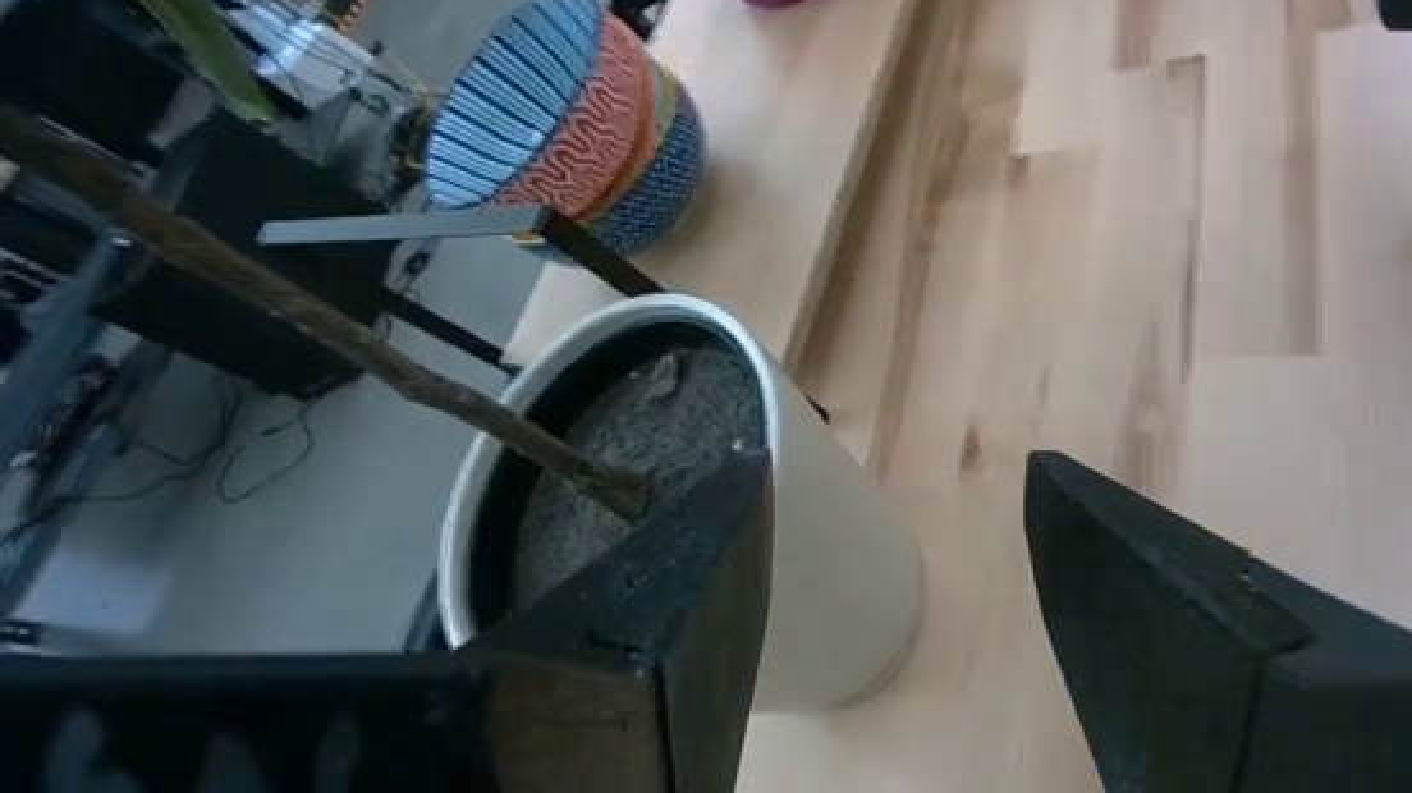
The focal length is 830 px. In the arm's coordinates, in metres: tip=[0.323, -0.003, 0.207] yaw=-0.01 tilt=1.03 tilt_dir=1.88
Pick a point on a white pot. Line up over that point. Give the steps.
White pot: at (845, 612)
Spot straight below the gripper: (1168, 737)
Error right in the picture ≈ -0.085 m
Error up in the picture ≈ 0.036 m
Picture right, in the arm's axes = (cos(yaw), sin(yaw)) = (cos(-0.01), sin(-0.01)) = (1.000, -0.010)
Picture up, in the arm's axes = (-sin(yaw), cos(yaw)) = (0.010, 1.000)
Move = error right * picture right + error up * picture up = -0.085 * (1.000, -0.010) + 0.036 * (0.010, 1.000) = (-0.085, 0.037) m
Target = tip + move = (0.323, -0.003) + (-0.085, 0.037) = (0.238, 0.034) m
Distance to move = sqrt((-0.085)^2 + 0.037^2) = 0.093 m
Lined up to begin with (within 0.02 m)? 0.093 >= 0.02, so no
